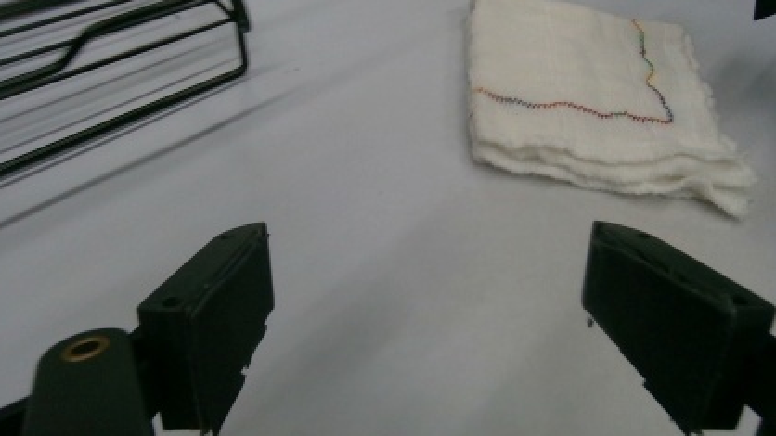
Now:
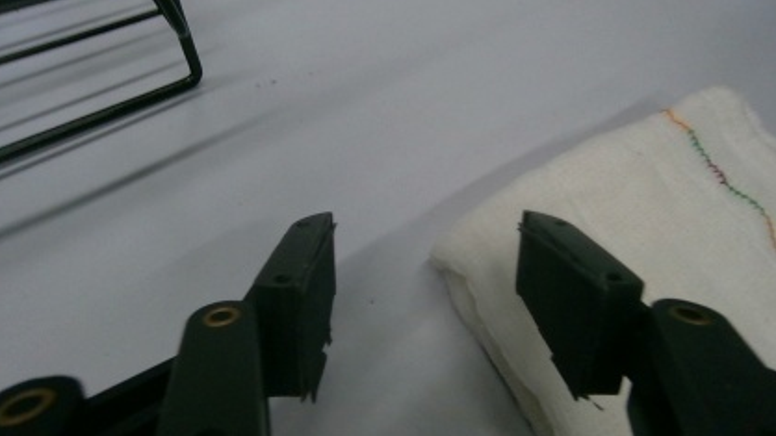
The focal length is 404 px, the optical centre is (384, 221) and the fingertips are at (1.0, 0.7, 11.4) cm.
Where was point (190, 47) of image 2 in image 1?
[243, 46]
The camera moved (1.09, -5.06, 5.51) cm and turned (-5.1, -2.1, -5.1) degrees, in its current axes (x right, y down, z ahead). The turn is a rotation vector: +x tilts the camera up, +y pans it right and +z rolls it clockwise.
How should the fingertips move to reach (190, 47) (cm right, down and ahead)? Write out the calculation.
In image 1: (243, 46)
Lens distortion: small
With the camera's turn undone = (243, 46) rotated by (5.1, 2.1, 5.1) degrees = (272, -8)
Disparity in x = 272 - 190 = 82 px
Pixels from centre = 272 - 384 = -112 px
Depth = (focal length * move right - pixels from centre * move ahead) / disparity = (404 * 1.09 - (-112) * 5.51) / 82 = (440.36 - (-617.12)) / 82 = 1057.48 / 82 = 12.9 cm
Right of the camera = (x - centre x) * depth / focal length = (190 - 384) * 12.9 / 404 = -6.2 cm
Down from the camera = (y - centre y) * depth / focal length = (47 - 221) * 12.9 / 404 = -5.6 cm
From the fingertips = (right, down, depth) - fingertips = (-6.2, -5.6, 12.9) - (1.0, 0.7, 11.4) = (-7.2, -6.3, 1.5) cm
Between the fingers? no
